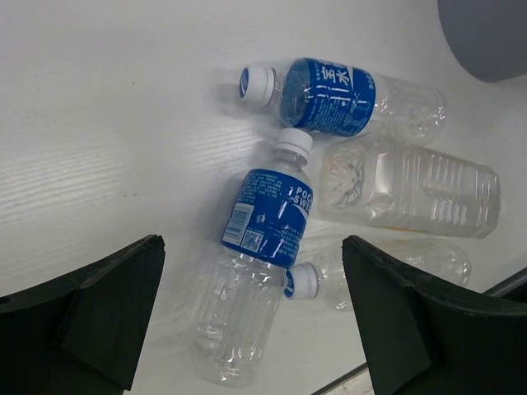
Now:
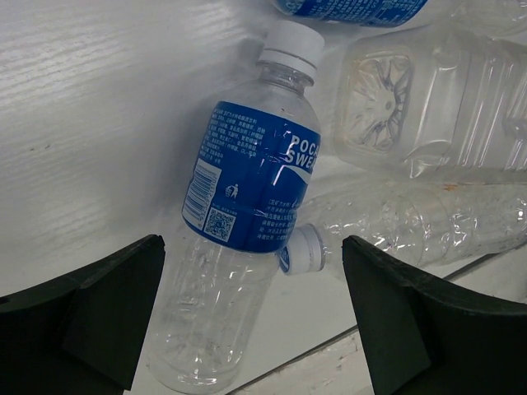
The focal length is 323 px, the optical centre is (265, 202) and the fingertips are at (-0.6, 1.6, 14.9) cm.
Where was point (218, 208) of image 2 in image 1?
[251, 230]
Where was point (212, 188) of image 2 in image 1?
[247, 218]
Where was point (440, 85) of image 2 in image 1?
[380, 163]
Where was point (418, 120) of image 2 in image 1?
[371, 183]
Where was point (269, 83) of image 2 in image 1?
[281, 161]
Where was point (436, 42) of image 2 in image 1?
[375, 140]
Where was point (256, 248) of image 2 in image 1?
[275, 260]
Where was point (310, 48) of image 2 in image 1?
[305, 142]
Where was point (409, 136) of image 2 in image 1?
[367, 192]
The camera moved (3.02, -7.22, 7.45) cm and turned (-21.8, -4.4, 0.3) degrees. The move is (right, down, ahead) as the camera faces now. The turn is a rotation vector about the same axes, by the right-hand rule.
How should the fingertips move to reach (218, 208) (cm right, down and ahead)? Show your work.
Same point in image 1: (251, 230)
Lens distortion: small
Without the rotation = (251, 230) rotated by (21.8, 4.4, -0.3) degrees = (276, 104)
Disparity in y = 104 - 208 = -104 px
Pixels from centre = 104 - 202 = -98 px
Depth = (focal length * move down - pixels from centre * move ahead) / disparity = (323 * (-7.22) - (-98) * 7.45) / (-104) = (-2332.06 - (-730.1)) / (-104) = -1601.96 / (-104) = 15.4 cm
Right of the camera = (x - centre x) * depth / focal length = (218 - 265) * 15.4 / 323 = -2.2 cm
Down from the camera = (y - centre y) * depth / focal length = (208 - 202) * 15.4 / 323 = 0.3 cm
From the fingertips = (right, down, depth) - fingertips = (-2.2, 0.3, 15.4) - (-0.6, 1.6, 14.9) = (-1.6, -1.3, 0.5) cm
Between the fingers? maybe
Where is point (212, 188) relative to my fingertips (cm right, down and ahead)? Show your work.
Same point in image 1: (247, 218)
Lens distortion: small
Without the rotation = (247, 218) rotated by (21.8, 4.4, -0.3) degrees = (272, 91)
Disparity in y = 91 - 188 = -97 px
Pixels from centre = 91 - 202 = -111 px
Depth = (focal length * move down - pixels from centre * move ahead) / disparity = (323 * (-7.22) - (-111) * 7.45) / (-97) = (-2332.06 - (-826.95)) / (-97) = -1505.11 / (-97) = 15.5 cm
Right of the camera = (x - centre x) * depth / focal length = (212 - 265) * 15.5 / 323 = -2.5 cm
Down from the camera = (y - centre y) * depth / focal length = (188 - 202) * 15.5 / 323 = -0.7 cm
From the fingertips = (right, down, depth) - fingertips = (-2.5, -0.7, 15.5) - (-0.6, 1.6, 14.9) = (-1.9, -2.3, 0.6) cm
Between the fingers? no
